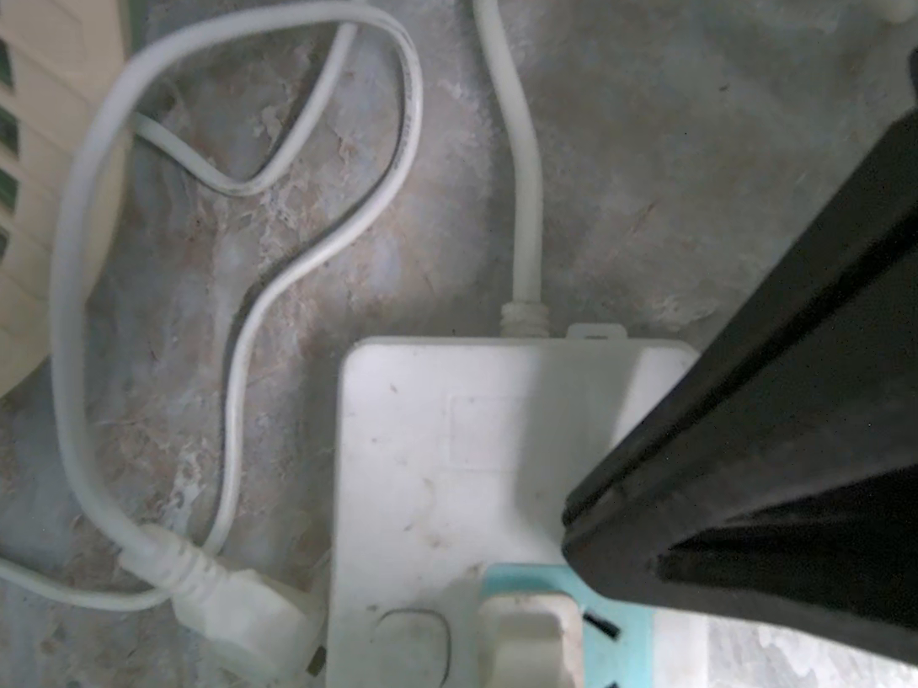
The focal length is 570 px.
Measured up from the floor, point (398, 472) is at 4 centimeters.
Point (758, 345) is 6 centimeters above the floor.
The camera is 14 centimeters above the floor.
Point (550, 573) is 4 centimeters above the floor.
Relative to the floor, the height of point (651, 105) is 0 centimeters.
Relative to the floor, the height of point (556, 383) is 4 centimeters.
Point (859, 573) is 5 centimeters above the floor.
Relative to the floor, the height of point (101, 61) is 6 centimeters.
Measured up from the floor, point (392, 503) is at 4 centimeters.
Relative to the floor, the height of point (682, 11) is 0 centimeters.
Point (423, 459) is 4 centimeters above the floor.
